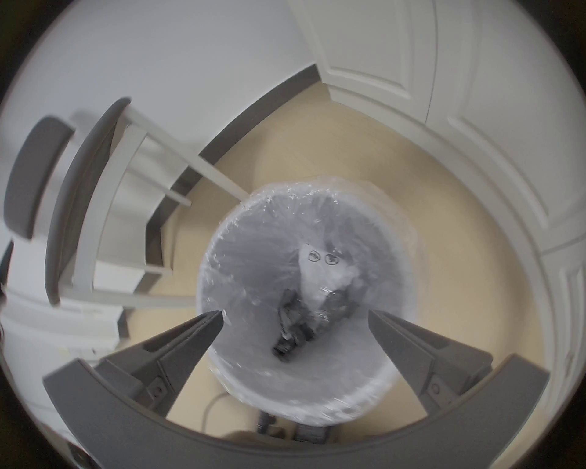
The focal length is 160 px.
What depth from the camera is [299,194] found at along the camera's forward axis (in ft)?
0.502

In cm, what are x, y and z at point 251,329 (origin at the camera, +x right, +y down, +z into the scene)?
(-5.4, 12.5, 18.7)

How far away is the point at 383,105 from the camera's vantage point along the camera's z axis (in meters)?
0.330

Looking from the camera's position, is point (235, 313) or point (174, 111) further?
point (174, 111)

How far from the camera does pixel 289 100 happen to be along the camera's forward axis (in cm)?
58.5

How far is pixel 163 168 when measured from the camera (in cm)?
54.2

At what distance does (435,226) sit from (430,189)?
0.314 feet

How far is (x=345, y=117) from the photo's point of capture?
0.447m

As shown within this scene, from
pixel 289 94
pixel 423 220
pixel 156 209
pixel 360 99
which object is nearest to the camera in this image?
pixel 423 220

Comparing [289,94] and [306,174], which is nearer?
[306,174]

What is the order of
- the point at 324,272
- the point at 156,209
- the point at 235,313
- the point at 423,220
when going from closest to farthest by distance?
1. the point at 235,313
2. the point at 324,272
3. the point at 423,220
4. the point at 156,209

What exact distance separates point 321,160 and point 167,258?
0.818 metres

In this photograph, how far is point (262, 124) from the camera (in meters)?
0.609

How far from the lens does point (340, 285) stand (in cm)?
23.4

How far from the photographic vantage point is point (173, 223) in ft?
2.290

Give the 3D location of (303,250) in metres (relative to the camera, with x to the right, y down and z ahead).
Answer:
(0.017, 0.025, 0.257)

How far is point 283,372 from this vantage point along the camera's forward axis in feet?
0.464

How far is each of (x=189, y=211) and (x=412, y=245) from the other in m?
0.844

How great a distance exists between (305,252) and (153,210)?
847 millimetres

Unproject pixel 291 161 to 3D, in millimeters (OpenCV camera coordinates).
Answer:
(-6, -240, 484)

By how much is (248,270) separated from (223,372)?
130 millimetres

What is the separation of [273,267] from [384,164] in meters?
0.378
